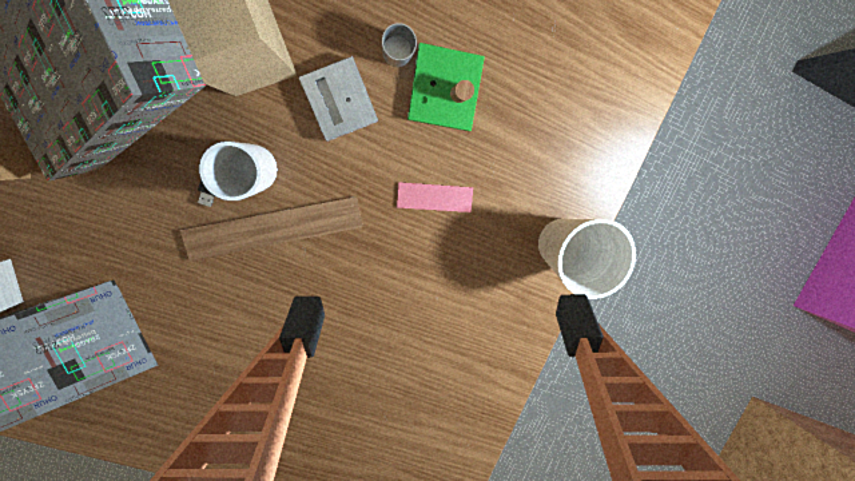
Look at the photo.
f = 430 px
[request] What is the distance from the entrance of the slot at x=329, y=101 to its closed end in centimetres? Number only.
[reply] 1.2
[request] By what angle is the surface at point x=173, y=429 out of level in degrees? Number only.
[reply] 0
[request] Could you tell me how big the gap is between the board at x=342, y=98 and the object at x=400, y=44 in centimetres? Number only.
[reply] 2.8
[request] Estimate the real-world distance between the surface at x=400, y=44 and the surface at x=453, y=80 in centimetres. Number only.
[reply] 6.2
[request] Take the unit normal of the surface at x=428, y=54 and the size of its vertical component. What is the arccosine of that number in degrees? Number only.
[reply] 0
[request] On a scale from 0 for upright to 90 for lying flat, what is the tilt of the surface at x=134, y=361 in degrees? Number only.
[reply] 74
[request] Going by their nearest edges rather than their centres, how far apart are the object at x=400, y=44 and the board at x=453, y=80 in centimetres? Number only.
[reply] 0.5
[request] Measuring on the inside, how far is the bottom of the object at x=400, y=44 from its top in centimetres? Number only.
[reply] 3.4
